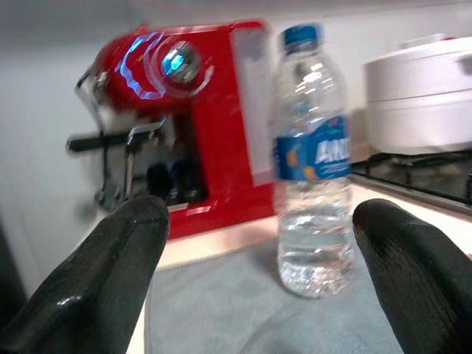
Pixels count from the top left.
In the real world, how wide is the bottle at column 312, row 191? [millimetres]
54 mm
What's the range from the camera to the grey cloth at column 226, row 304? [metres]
0.255 m
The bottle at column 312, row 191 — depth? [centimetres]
22.8 cm
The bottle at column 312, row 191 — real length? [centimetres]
20.7 cm
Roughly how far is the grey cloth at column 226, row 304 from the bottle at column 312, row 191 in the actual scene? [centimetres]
12.0 cm
